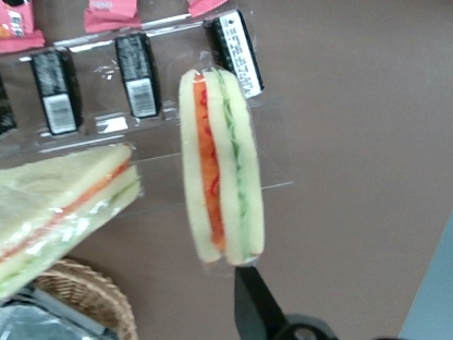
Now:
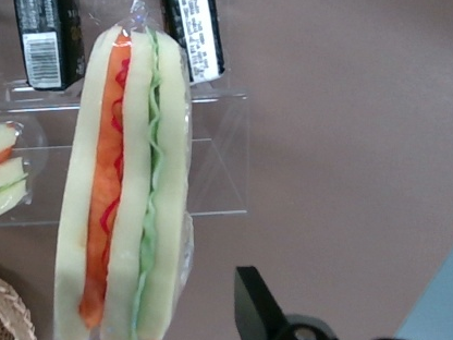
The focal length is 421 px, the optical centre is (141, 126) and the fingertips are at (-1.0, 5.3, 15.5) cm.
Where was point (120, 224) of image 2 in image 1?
[223, 190]
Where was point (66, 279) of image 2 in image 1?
[199, 225]
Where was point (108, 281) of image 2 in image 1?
[224, 223]
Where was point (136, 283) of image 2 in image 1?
[241, 222]
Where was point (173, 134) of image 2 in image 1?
[245, 132]
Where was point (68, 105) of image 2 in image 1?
[159, 125]
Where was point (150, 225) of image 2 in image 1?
[242, 188]
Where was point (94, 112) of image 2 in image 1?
[191, 126]
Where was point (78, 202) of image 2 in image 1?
[195, 181]
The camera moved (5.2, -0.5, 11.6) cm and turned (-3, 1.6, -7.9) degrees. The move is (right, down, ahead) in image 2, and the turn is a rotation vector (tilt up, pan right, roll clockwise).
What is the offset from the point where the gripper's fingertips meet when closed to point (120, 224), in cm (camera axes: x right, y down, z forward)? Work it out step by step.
Same point in image 1: (223, 190)
Lens distortion: small
Corrected for the turn = (223, 190) rotated by (3, -1.6, 7.9) degrees = (202, 177)
Disparity in x = 202 - 120 = 82 px
Pixels from centre = 202 - 141 = 61 px
Depth = (focal length * move right - pixels from centre * move ahead) / disparity = (421 * 5.2 - 61 * 11.6) / 82 = (2189.2 - 707.6) / 82 = 1481.6 / 82 = 18.1 cm
Right of the camera = (x - centre x) * depth / focal length = (120 - 141) * 18.1 / 421 = -0.9 cm
Down from the camera = (y - centre y) * depth / focal length = (224 - 126) * 18.1 / 421 = 4.2 cm
Offset = (right, down, depth) - fingertips = (-0.9, 4.2, 18.1) - (-1.0, 5.3, 15.5) = (0.1, -1.1, 2.6) cm
Is that point where the fingertips would close? no
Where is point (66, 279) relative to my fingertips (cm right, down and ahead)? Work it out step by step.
Same point in image 1: (199, 225)
Lens distortion: small
Corrected for the turn = (199, 225) rotated by (3, -1.6, 7.9) degrees = (174, 208)
Disparity in x = 174 - 66 = 108 px
Pixels from centre = 174 - 141 = 33 px
Depth = (focal length * move right - pixels from centre * move ahead) / disparity = (421 * 5.2 - 33 * 11.6) / 108 = (2189.2 - 382.8) / 108 = 1806.4 / 108 = 16.7 cm
Right of the camera = (x - centre x) * depth / focal length = (66 - 141) * 16.7 / 421 = -3.0 cm
Down from the camera = (y - centre y) * depth / focal length = (279 - 126) * 16.7 / 421 = 6.1 cm
Offset = (right, down, depth) - fingertips = (-3.0, 6.1, 16.7) - (-1.0, 5.3, 15.5) = (-2.0, 0.8, 1.2) cm
Is that point where the fingertips would close? maybe
